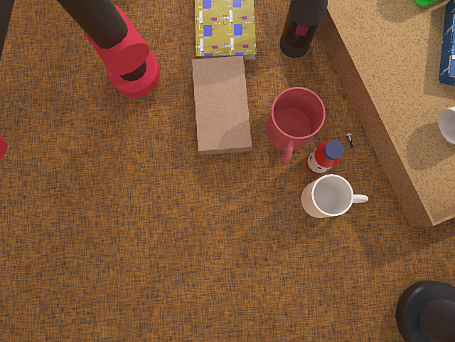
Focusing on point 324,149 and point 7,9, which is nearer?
point 7,9

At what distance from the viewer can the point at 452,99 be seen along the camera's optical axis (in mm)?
723

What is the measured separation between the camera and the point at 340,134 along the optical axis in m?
0.715

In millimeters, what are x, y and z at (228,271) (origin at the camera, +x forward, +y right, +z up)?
(673, 2, -183)

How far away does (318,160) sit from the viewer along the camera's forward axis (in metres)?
0.622

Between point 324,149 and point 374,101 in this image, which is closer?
point 324,149

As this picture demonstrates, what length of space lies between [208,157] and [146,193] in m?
0.135

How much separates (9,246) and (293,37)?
0.643m

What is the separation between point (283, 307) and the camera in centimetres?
66.3

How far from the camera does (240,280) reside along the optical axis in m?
0.670

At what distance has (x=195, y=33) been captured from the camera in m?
0.724

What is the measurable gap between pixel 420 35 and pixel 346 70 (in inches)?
7.51

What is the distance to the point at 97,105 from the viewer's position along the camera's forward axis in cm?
72.4

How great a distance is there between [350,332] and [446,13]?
25.53 inches

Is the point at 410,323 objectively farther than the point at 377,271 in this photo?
No

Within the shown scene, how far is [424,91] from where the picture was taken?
0.726 metres

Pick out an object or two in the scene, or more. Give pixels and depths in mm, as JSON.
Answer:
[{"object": "bottle", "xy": [325, 157], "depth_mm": 605}, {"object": "mug", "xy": [294, 120], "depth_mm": 715}]

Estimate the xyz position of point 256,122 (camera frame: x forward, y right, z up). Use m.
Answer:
(0.719, 0.056, 0.094)
